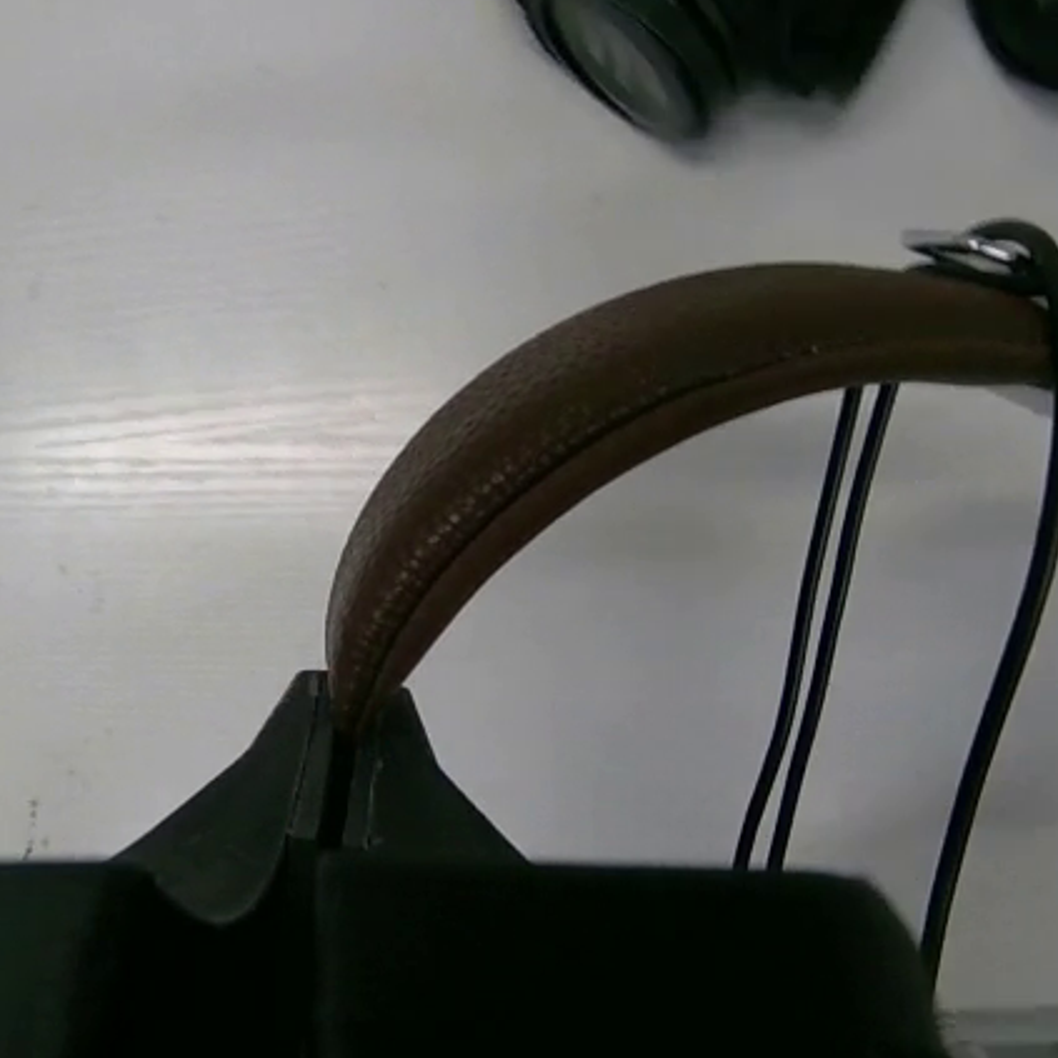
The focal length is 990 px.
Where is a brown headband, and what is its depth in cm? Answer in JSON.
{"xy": [671, 361], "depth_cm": 10.6}
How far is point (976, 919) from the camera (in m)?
0.34
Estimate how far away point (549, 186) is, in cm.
32.1
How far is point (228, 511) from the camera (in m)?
0.34
